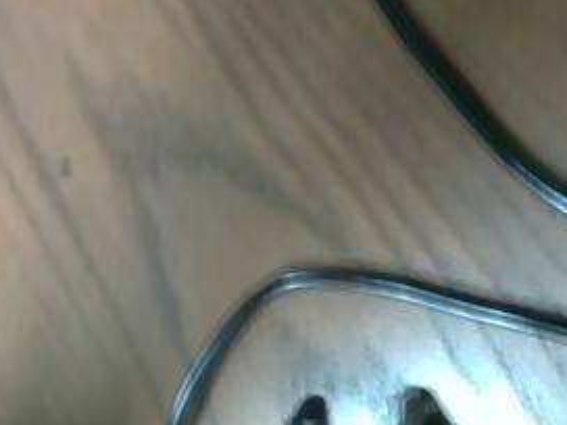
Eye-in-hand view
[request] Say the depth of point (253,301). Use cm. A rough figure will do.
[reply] About 20 centimeters.
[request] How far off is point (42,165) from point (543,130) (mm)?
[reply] About 173 millimeters.
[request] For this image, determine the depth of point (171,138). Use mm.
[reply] About 212 millimeters.
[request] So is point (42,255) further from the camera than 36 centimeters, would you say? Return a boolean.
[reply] False
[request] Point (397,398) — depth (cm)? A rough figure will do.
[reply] About 17 centimeters.
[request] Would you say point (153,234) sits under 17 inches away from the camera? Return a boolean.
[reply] True
